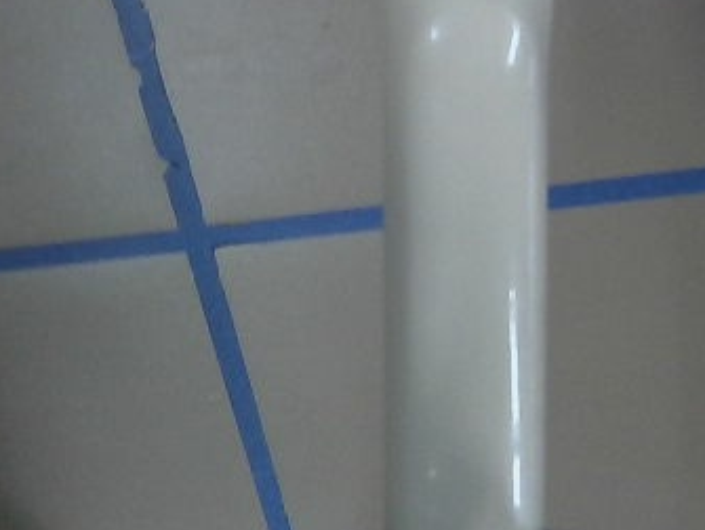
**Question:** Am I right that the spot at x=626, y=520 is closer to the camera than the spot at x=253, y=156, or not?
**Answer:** no

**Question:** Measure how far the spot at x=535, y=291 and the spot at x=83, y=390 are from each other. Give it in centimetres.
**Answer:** 28.7 cm

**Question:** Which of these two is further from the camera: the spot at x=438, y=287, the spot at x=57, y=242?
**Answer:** the spot at x=57, y=242

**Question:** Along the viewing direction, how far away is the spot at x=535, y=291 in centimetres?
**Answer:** 13.6 cm

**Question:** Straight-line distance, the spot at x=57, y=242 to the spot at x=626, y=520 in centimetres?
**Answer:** 26.4 cm

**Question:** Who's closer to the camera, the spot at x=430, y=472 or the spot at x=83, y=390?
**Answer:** the spot at x=430, y=472

